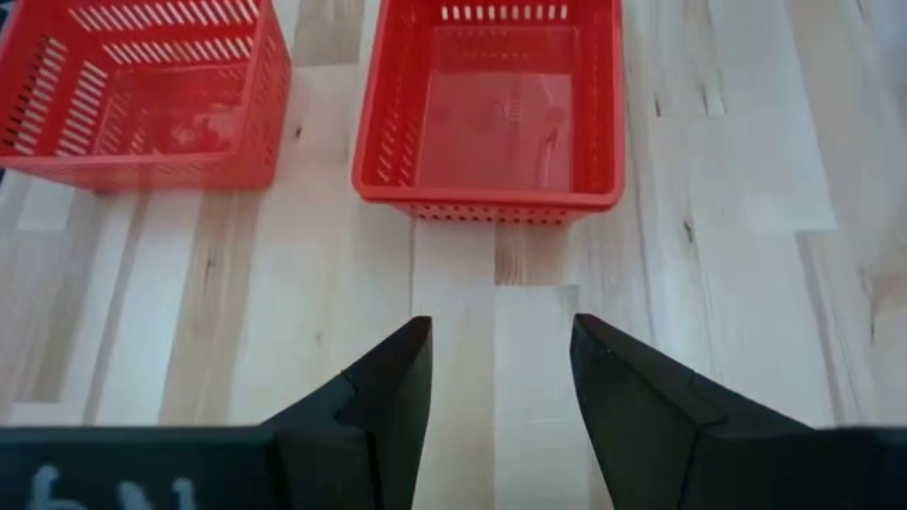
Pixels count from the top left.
Question: Which way is the red baskets seen at (x=142, y=85) from the fingertips, left or right, and how far? Round it. Don't use digits.
Answer: twenty-two centimetres left

Question: Along the gripper's pointing direction, how far is the fingertip plane from the red baskets seen at (x=142, y=85)? Round it. Don't use digits.
Answer: twenty-three centimetres

Question: What up/down adjustment of the end effector, in its own frame, centers it on the red baskets seen at (x=142, y=85)? Round it. Don't use digits.
Answer: six centimetres up

